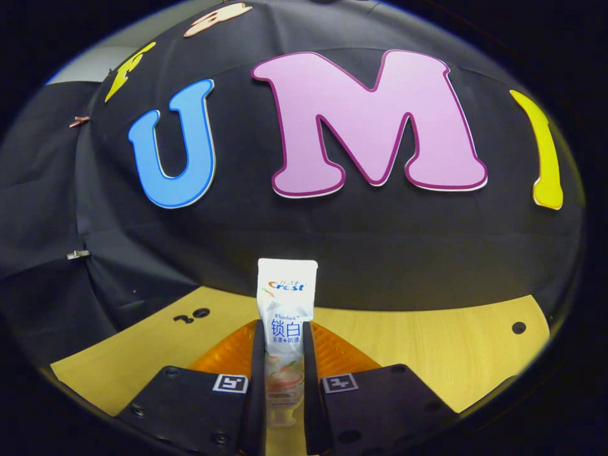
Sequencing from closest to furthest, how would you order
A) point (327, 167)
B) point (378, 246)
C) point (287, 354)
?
1. point (287, 354)
2. point (327, 167)
3. point (378, 246)

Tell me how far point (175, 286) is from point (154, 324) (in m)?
0.220

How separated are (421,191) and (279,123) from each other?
26.0cm

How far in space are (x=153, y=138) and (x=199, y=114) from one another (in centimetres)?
16.5

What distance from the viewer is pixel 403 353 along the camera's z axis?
0.281m

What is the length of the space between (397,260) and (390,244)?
1.67 inches

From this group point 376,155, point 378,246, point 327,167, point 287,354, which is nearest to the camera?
point 287,354

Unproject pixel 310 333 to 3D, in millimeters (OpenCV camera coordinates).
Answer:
(6, 75, 113)

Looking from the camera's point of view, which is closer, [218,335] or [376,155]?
[376,155]

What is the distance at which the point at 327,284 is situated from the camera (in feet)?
1.410

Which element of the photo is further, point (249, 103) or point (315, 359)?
point (249, 103)

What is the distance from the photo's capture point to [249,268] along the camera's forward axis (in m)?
0.475

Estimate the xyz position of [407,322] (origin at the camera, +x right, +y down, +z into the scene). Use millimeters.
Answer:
(241, 234, 371)

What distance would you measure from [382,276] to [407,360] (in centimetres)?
20.2

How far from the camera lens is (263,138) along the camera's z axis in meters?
0.314

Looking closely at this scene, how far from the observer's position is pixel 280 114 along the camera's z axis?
0.939 feet

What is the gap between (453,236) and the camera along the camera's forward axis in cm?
29.9

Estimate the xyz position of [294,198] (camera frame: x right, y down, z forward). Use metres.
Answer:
(-0.015, -0.058, 0.349)

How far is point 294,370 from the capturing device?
0.106 metres

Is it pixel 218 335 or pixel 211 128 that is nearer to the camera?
pixel 211 128

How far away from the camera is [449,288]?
34.2 cm

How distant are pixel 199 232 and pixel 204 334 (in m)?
0.294

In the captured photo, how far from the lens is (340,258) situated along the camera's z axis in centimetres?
38.7
